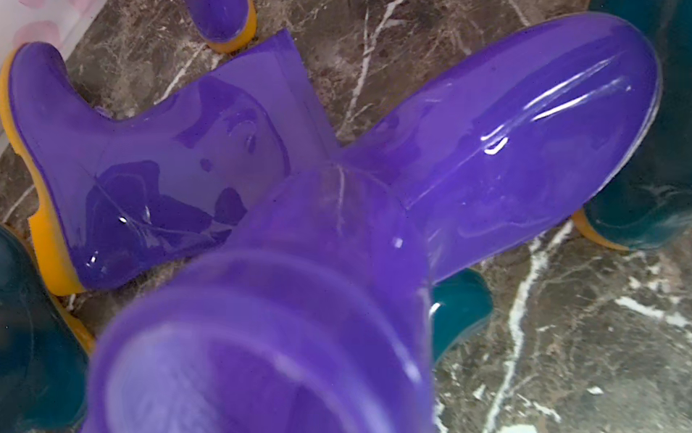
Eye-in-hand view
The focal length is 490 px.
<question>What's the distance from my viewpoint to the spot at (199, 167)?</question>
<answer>About 0.395 meters from the camera.</answer>
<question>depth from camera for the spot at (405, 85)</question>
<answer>It's roughly 0.443 meters from the lens.</answer>
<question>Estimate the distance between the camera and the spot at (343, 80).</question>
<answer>0.447 meters.</answer>
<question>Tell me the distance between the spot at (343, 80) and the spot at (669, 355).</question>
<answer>That's roughly 0.293 meters.</answer>
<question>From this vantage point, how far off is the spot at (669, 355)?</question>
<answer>The spot at (669, 355) sits about 0.390 meters away.</answer>
